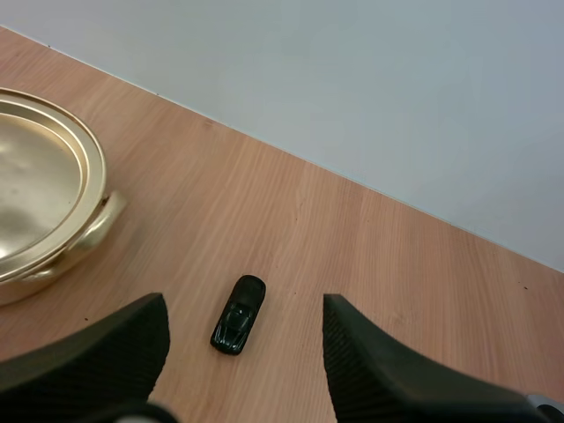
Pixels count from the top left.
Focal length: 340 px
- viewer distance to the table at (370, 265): 376 millimetres
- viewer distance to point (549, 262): 467 millimetres
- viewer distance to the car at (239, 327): 274 millimetres
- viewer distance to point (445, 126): 362 millimetres
